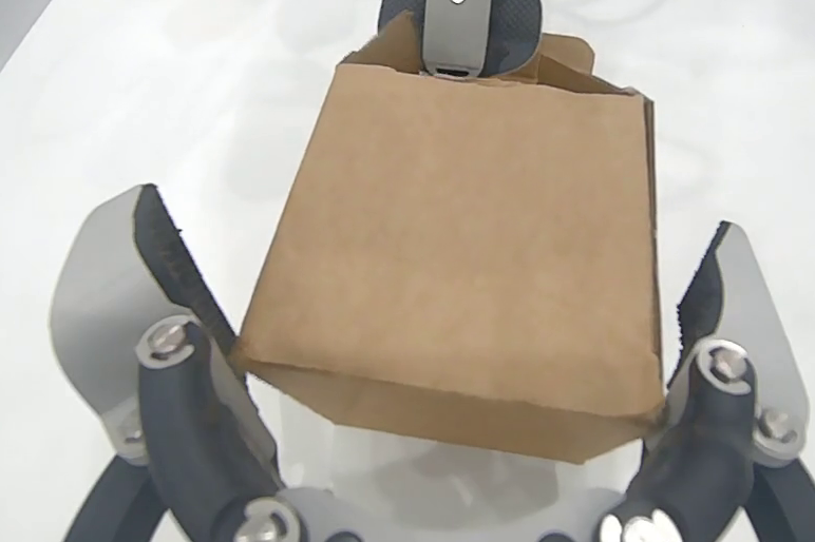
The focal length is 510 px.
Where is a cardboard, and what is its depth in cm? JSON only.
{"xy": [457, 281], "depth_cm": 9.9}
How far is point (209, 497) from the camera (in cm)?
6.5
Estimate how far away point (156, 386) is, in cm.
7.5
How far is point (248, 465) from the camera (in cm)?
7.1
